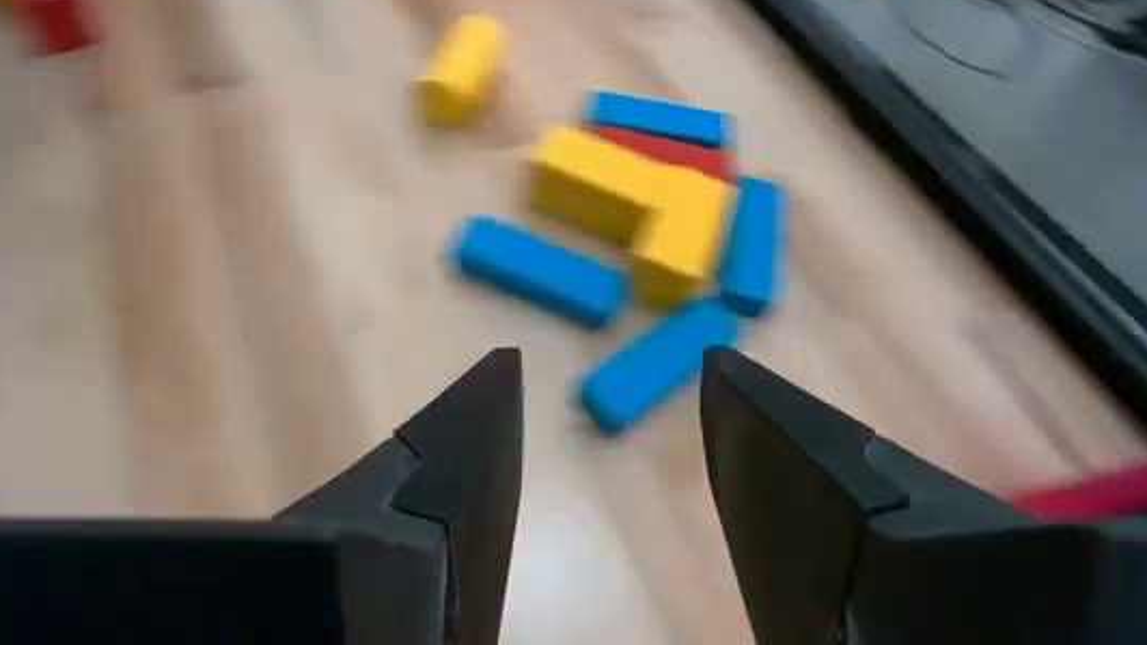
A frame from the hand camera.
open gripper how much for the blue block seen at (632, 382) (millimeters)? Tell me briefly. Looks like 25 millimeters.
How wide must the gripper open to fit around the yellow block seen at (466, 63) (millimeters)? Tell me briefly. My estimate is 33 millimeters.
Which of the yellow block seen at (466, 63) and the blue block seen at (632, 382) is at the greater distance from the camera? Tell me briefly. The yellow block is the more distant one.
